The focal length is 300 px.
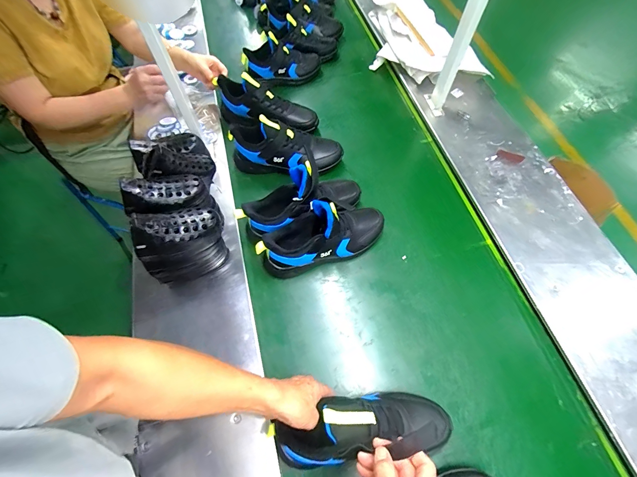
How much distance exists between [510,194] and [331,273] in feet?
1.57

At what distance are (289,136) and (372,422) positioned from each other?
618 millimetres

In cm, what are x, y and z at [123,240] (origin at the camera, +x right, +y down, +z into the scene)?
(-106.0, 1.2, 164.2)

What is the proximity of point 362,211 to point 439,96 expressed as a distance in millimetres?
422

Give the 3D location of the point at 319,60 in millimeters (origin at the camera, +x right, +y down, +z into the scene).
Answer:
(2, -547, 928)

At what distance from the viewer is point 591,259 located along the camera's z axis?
67.0 cm

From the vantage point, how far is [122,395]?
31.5cm

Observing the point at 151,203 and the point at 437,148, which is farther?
the point at 437,148

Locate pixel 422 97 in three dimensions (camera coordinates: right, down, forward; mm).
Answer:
(306, -414, 888)

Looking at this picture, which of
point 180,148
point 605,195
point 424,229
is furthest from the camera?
point 605,195

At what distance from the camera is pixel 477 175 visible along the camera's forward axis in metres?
0.77

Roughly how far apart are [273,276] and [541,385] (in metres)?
0.57

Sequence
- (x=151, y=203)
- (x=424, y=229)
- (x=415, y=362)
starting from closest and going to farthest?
(x=151, y=203)
(x=415, y=362)
(x=424, y=229)

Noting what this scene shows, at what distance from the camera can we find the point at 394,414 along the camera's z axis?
1.578 ft

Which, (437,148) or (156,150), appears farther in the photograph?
(437,148)

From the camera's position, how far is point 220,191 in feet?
2.58

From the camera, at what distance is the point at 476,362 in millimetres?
599

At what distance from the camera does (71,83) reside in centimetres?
95.2

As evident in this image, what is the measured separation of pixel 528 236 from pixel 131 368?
0.79 metres

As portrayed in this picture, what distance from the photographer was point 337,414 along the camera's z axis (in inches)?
17.47

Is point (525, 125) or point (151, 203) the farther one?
point (525, 125)

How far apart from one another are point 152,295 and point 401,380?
537mm

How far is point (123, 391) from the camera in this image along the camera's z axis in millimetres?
315
